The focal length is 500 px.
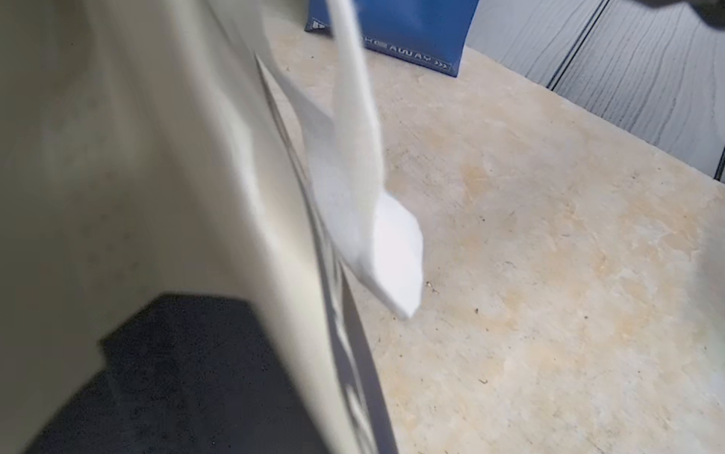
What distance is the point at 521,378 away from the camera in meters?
0.32

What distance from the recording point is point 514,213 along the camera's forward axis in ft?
1.43

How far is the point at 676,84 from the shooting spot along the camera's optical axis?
59.3cm

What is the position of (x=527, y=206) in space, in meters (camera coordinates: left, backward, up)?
(-0.148, -0.448, 0.018)

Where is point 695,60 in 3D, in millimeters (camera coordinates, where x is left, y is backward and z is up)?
(-386, -571, 181)

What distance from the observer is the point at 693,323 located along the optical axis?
0.39m

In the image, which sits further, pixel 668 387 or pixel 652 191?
pixel 652 191

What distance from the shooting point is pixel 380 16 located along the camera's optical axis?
0.56m

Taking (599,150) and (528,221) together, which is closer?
(528,221)

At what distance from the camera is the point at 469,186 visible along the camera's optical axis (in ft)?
1.47

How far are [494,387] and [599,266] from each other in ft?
0.54

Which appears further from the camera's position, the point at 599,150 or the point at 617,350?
the point at 599,150

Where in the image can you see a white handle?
(355, 71)

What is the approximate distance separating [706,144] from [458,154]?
0.35 meters

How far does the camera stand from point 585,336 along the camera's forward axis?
1.166 ft

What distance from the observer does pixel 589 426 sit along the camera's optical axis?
30.6cm

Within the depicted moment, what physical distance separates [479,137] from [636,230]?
0.544ft

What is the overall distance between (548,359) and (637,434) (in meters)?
0.06
